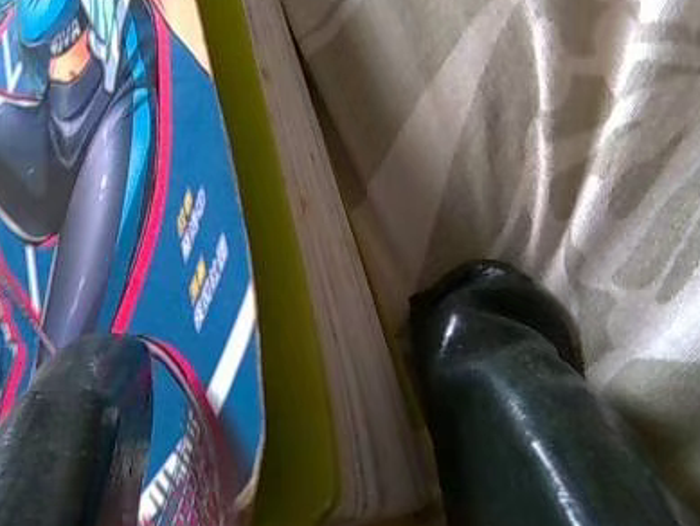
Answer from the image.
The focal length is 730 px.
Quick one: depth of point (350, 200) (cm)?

About 11.1 centimeters.

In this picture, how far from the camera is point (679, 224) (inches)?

That's 3.3 inches.

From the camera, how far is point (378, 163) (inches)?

I'd say 4.3 inches.

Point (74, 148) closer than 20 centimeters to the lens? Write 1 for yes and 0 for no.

1

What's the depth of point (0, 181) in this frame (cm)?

16.4 centimeters.

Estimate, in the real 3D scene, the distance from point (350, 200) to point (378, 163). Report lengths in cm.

Around 0.7 centimeters, point to point.

